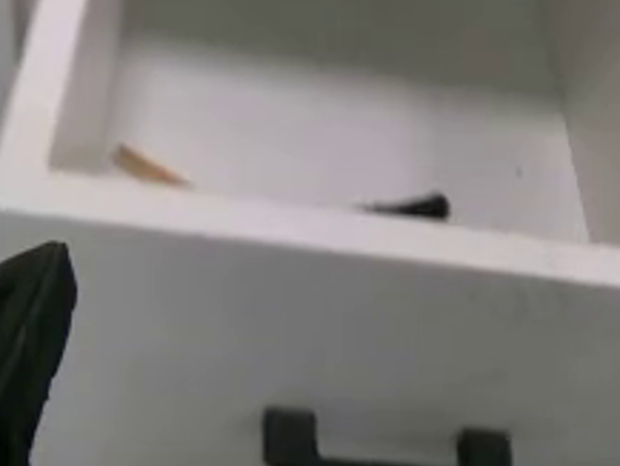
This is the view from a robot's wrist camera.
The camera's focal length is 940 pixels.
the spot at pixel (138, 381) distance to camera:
0.349m.
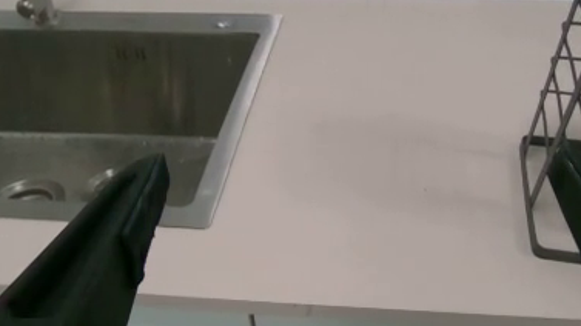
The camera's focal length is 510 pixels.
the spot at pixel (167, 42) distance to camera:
0.705m.
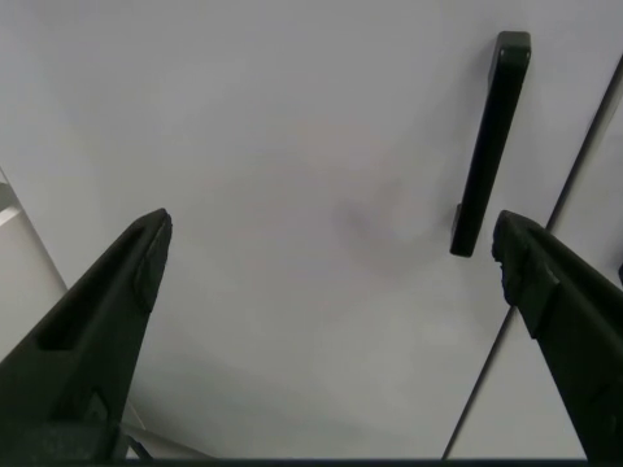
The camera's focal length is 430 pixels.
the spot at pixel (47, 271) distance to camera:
0.412m.
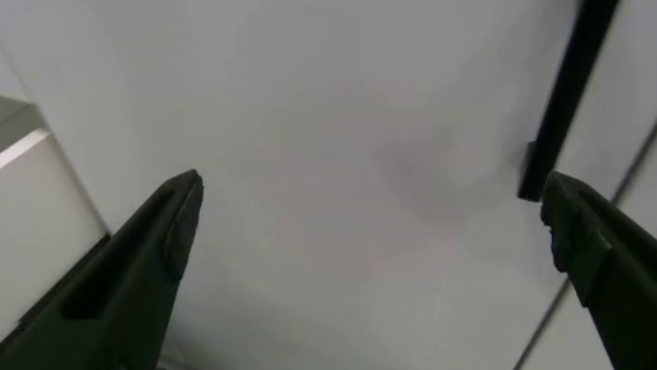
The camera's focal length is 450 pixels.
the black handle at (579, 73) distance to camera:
0.155m.
